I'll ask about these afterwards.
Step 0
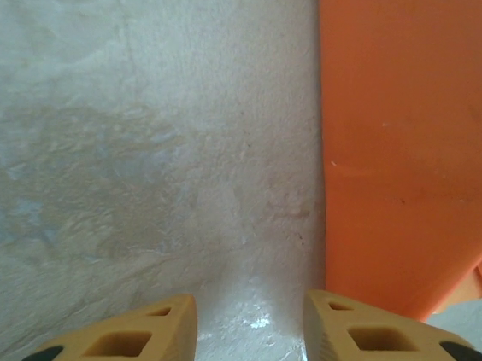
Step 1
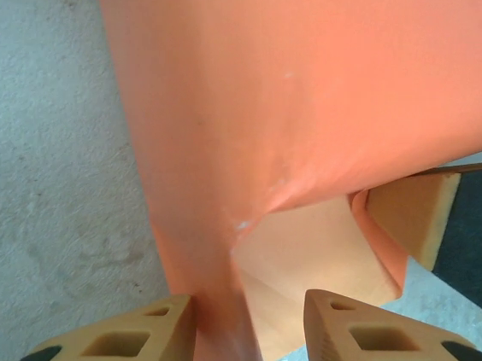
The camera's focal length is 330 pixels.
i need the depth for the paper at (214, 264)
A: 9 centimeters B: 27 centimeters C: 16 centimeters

A

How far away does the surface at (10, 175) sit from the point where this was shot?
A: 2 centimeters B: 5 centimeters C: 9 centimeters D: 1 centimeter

C

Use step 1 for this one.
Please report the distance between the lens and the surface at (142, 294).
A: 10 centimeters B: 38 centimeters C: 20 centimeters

A

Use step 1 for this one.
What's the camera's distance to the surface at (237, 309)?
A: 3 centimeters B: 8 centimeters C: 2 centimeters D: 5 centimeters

B

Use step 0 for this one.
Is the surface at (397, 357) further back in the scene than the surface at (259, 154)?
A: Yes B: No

B

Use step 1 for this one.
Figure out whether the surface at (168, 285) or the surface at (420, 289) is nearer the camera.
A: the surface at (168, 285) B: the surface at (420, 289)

A

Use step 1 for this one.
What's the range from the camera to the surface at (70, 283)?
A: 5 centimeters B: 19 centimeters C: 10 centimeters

C

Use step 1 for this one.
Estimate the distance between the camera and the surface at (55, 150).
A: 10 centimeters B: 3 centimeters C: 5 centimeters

A

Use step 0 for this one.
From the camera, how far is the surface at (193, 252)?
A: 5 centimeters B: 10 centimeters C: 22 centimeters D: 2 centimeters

B

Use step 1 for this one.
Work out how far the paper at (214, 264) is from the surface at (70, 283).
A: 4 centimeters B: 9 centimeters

A

